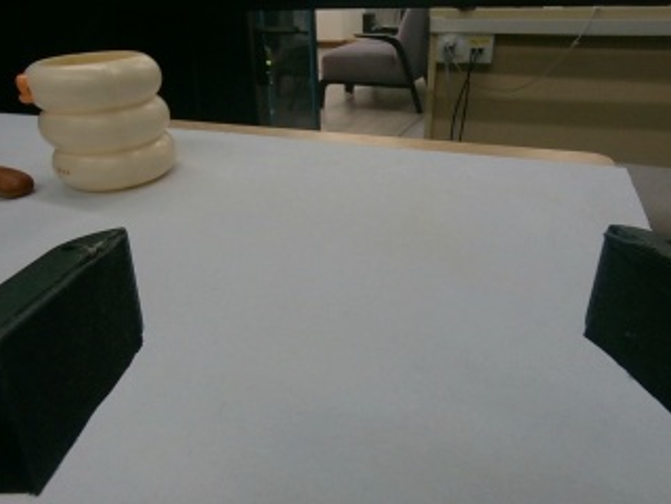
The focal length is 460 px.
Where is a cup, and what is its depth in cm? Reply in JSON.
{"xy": [101, 118], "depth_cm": 35.0}
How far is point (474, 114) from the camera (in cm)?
149.5
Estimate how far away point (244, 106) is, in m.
1.61
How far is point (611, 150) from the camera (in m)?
1.36
